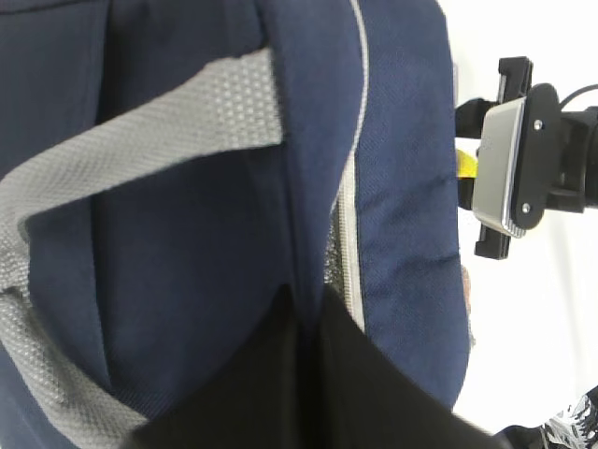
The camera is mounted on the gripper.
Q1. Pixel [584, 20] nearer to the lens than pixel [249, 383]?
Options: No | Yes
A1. No

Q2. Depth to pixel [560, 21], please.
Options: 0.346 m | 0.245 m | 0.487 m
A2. 0.487 m

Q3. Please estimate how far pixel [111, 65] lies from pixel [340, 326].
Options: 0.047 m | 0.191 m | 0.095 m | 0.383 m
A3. 0.095 m

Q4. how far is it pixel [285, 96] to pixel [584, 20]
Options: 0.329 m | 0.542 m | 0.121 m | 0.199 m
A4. 0.542 m

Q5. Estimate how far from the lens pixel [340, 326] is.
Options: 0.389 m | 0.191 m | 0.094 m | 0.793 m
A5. 0.094 m

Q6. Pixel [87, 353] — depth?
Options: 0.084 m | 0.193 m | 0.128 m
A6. 0.128 m

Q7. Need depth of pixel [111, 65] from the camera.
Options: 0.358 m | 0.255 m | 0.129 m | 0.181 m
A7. 0.129 m

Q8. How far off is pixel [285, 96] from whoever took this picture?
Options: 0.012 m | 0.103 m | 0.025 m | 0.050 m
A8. 0.103 m

